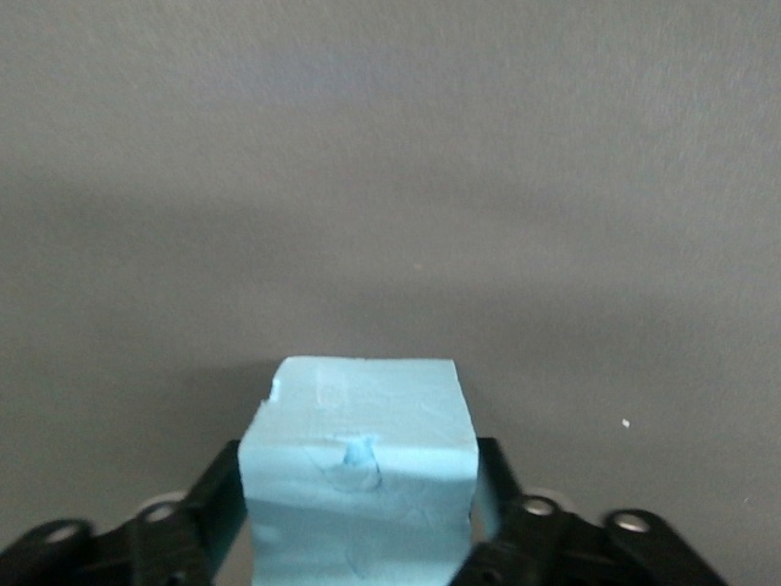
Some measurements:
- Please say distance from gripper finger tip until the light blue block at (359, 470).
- 44 mm
